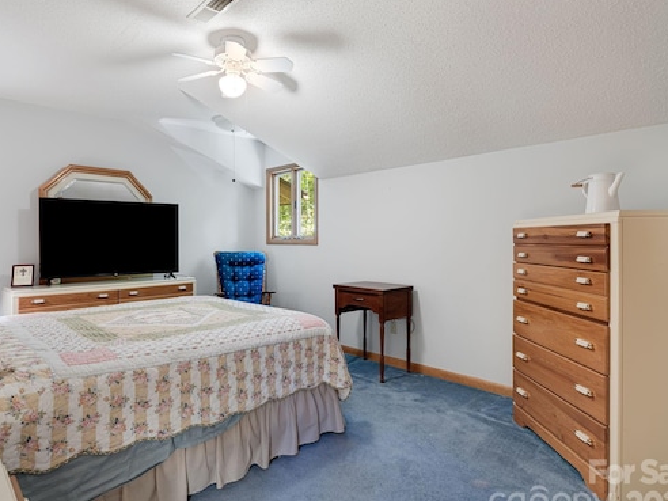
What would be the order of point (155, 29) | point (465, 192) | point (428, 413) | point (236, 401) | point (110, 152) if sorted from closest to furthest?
point (236, 401) < point (155, 29) < point (428, 413) < point (465, 192) < point (110, 152)

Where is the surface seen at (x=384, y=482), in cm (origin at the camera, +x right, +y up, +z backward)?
(25, -118, -208)

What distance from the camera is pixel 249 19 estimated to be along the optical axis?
7.63 ft

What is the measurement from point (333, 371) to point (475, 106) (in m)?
2.03

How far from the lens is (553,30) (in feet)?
7.24

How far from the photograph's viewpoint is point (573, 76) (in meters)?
2.47

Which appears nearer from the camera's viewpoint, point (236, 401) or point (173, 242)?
point (236, 401)

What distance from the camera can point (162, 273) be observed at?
176 inches

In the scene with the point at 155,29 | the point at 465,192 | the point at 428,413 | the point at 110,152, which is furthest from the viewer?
the point at 110,152

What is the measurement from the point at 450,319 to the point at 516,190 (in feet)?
3.91

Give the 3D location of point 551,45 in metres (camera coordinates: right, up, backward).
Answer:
(1.16, 1.11, -2.30)

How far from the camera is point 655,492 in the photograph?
78.3 inches

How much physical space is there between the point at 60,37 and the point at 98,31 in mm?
276

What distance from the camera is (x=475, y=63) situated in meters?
2.51

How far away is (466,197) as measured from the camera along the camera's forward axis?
3.48 meters

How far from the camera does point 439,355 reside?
12.1ft

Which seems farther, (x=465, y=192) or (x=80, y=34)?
(x=465, y=192)

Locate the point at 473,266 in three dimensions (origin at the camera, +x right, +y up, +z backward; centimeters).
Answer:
(113, -13, -345)

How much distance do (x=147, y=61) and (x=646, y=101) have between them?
324 cm

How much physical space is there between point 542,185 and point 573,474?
1.87 metres

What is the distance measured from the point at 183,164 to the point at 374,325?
9.59ft

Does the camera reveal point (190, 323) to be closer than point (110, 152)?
Yes

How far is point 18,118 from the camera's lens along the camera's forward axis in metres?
3.49
